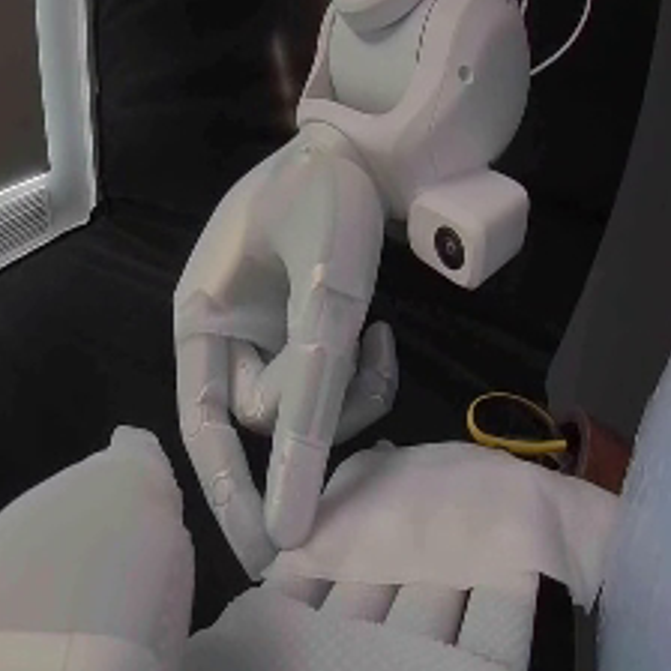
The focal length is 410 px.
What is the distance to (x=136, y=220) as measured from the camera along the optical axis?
1.388 m

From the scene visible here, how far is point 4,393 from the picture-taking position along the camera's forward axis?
0.674 m

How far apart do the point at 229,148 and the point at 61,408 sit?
815mm

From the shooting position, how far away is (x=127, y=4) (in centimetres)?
112.3

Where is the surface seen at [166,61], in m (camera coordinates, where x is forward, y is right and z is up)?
(1.160, -0.500, 0.738)

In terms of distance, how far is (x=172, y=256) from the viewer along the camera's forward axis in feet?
4.022

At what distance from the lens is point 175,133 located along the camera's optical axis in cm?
124.0

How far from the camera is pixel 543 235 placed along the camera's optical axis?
978mm

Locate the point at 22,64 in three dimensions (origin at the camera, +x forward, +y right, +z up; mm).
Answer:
(969, -944, 766)

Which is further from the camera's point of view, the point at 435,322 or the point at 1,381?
the point at 435,322

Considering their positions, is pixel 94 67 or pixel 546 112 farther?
pixel 94 67

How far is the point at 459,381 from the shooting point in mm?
954

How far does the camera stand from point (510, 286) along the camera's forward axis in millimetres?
1048

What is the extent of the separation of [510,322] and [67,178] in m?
1.516

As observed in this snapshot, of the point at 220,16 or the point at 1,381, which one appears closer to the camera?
the point at 1,381

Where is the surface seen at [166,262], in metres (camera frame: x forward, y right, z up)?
(1.191, -0.516, 0.194)

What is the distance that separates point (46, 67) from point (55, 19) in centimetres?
14.4

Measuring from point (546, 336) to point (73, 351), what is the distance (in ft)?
3.890

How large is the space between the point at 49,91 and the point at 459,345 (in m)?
1.448

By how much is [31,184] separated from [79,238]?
0.789 ft

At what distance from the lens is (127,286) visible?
106.2 cm
